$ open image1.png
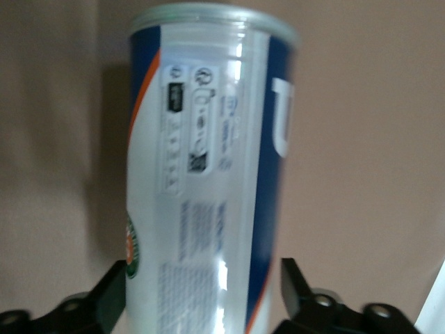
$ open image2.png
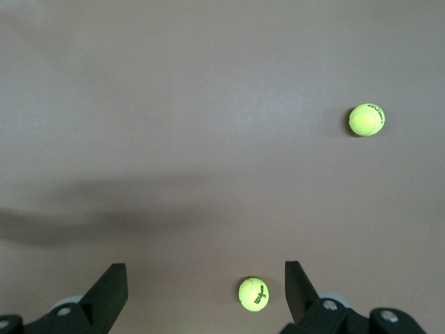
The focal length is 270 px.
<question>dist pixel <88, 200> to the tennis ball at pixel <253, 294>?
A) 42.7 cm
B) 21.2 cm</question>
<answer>A)</answer>
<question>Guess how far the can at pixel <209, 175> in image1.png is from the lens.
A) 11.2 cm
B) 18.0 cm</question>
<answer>A)</answer>
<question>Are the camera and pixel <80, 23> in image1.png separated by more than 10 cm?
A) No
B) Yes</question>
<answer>B)</answer>
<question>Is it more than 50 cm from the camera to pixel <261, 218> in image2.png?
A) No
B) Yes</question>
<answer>B)</answer>
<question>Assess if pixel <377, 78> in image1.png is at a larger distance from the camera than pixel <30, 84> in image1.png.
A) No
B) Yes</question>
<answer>B)</answer>
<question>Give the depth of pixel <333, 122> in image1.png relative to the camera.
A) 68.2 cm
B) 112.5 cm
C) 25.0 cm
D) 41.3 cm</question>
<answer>C)</answer>
